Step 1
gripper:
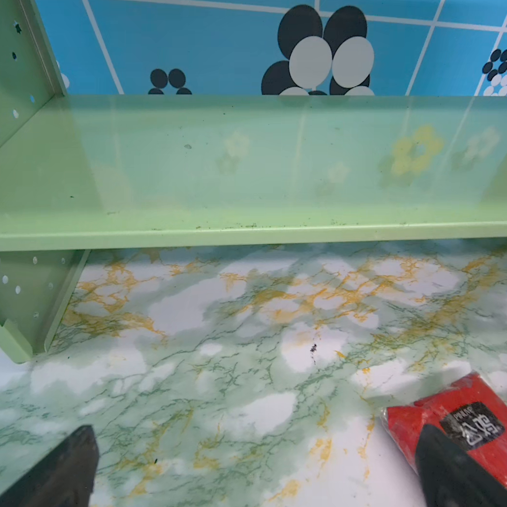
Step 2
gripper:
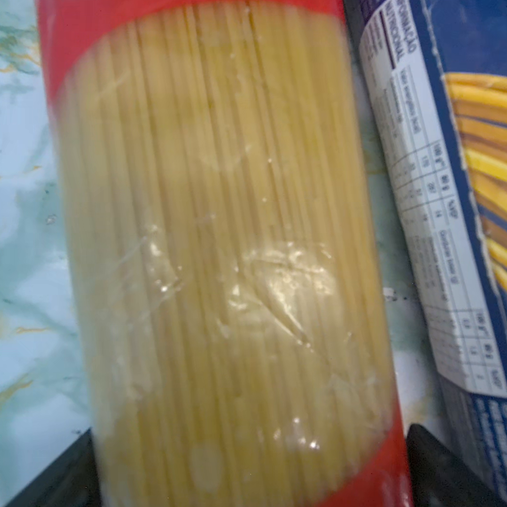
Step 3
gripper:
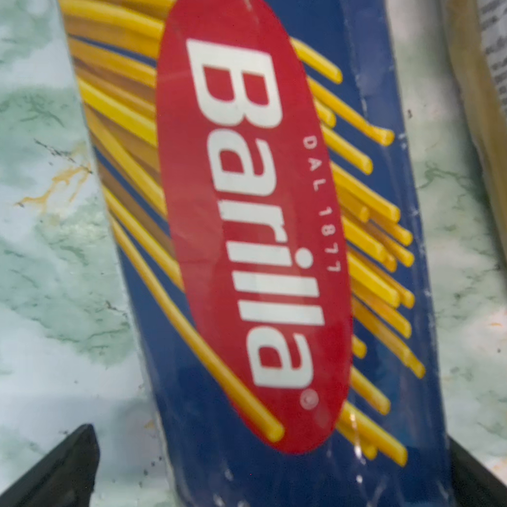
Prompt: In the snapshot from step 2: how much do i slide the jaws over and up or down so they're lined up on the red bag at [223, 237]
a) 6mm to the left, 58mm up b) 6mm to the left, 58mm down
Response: a)

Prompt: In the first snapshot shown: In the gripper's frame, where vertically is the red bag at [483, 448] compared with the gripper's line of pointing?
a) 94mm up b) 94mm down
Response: b)

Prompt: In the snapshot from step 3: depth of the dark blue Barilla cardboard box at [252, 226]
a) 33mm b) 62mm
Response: b)

